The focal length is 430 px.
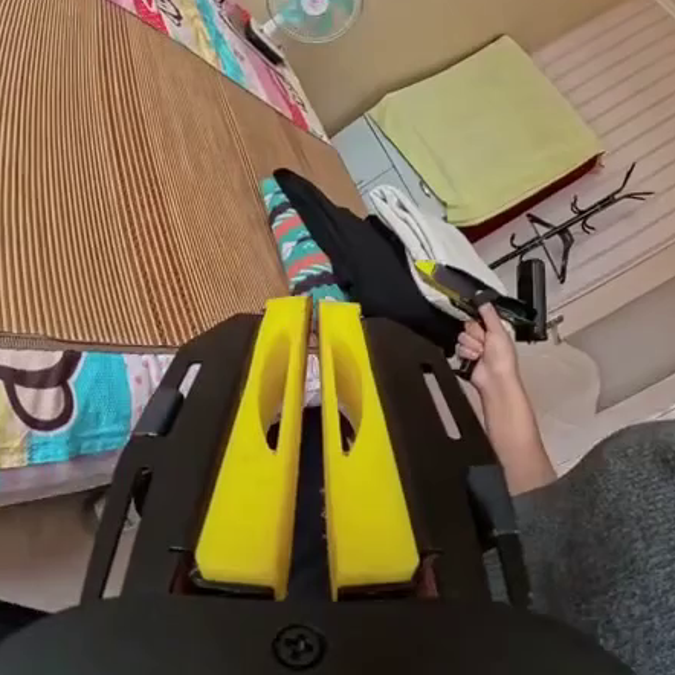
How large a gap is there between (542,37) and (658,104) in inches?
37.56

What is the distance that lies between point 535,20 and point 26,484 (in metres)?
3.419

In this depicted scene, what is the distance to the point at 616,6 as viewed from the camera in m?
2.244

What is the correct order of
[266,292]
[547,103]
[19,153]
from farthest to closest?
[547,103] > [266,292] > [19,153]

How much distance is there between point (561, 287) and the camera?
2453 mm

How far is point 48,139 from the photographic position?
455 mm

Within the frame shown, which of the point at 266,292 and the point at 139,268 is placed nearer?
the point at 139,268

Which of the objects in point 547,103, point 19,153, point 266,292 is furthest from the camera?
point 547,103

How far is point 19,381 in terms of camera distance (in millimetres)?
327

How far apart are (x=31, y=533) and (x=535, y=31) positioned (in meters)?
3.685

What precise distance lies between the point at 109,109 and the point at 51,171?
0.218 metres

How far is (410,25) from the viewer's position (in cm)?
206.9

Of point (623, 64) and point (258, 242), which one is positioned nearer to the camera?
point (258, 242)

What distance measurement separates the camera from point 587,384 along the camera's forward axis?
93.90 inches

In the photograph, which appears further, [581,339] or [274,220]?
[581,339]

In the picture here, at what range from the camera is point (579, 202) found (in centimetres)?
240.0

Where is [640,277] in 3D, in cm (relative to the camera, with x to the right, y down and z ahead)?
(186.7, -34.4, 225.0)

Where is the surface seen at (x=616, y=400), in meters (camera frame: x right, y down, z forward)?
(1.707, 0.405, 2.313)

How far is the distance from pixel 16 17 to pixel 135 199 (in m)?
0.400

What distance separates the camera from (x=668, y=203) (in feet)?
7.137

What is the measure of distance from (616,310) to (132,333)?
8.817 feet

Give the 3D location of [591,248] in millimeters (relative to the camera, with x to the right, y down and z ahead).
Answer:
(1591, -535, 2378)

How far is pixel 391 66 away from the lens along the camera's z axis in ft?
7.711
